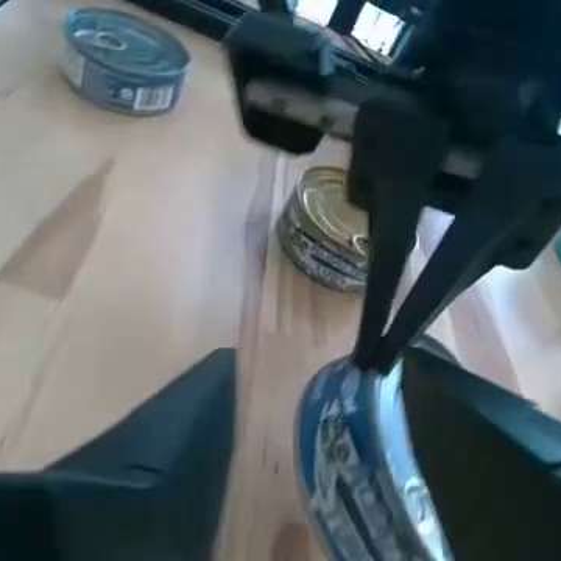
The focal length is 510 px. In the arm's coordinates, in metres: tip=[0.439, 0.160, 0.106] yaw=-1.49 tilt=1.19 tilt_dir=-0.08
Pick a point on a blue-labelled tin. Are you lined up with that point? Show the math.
Blue-labelled tin: at (123, 61)
Going straight down, the gripper lands at: (191, 541)
Error right in the image ≈ -0.089 m
Error up in the image ≈ 0.273 m
Image right, in the arm's axes = (cos(yaw), sin(yaw)) = (cos(-1.49), sin(-1.49)) = (0.081, -0.997)
Image up, in the arm's axes = (-sin(yaw), cos(yaw)) = (0.997, 0.081)
Move = error right × image right + error up × image up = -0.089 × (0.081, -0.997) + 0.273 × (0.997, 0.081) = (0.265, 0.111) m
Target = tip + move = (0.439, 0.160) + (0.265, 0.111) = (0.704, 0.271) m
Distance to move = √(0.265² + 0.111²) = 0.287 m
Lined up (within 0.02 m)? 0.287 ≥ 0.02, so no
